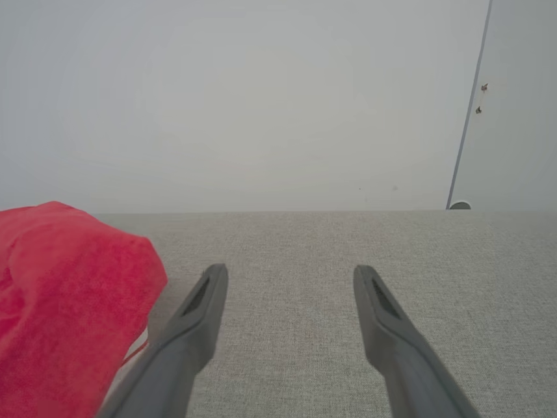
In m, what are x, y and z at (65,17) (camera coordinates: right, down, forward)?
(-0.325, -0.293, 0.491)

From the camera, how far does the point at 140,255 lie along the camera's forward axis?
211 mm

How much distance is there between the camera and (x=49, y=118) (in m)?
0.568

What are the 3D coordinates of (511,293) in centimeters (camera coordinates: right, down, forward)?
(19.0, 6.9, 25.1)

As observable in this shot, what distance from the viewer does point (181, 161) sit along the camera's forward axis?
595 mm

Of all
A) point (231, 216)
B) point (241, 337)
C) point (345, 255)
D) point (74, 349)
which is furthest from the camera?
point (231, 216)

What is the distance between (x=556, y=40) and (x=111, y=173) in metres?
0.783

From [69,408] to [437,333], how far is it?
0.223 metres

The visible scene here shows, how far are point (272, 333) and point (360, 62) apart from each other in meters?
0.440

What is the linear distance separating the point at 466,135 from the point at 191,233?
0.493 meters

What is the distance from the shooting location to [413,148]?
560 mm

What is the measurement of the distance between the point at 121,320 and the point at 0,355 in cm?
5.6

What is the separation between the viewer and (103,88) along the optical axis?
1.768ft

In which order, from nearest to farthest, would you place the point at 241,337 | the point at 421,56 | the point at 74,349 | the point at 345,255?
the point at 74,349
the point at 241,337
the point at 345,255
the point at 421,56

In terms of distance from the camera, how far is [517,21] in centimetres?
46.7

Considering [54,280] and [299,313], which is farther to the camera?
[299,313]

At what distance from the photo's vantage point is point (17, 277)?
17.2cm

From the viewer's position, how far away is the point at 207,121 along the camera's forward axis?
55.7cm

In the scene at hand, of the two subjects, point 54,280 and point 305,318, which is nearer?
point 54,280

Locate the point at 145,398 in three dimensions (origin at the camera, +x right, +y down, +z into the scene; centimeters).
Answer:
(-2.7, 3.9, 6.5)

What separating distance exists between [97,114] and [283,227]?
41.4cm

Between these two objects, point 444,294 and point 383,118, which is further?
point 383,118

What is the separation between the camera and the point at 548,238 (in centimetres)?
32.9
